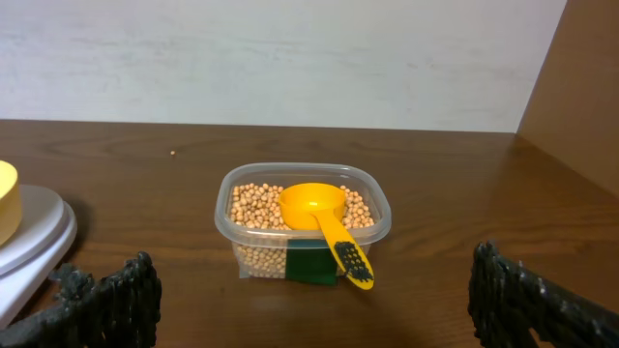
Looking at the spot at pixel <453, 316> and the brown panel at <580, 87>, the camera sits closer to the spot at pixel <453, 316>.
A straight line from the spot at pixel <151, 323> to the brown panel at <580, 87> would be 72.3 cm long.
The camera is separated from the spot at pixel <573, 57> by 55.8 cm.
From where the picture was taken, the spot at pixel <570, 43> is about 56.1 cm away.
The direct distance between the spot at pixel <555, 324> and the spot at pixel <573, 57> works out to 69.9 cm.
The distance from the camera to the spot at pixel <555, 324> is 6.0 cm.
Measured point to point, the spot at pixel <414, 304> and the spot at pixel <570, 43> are 58.3 cm apart.
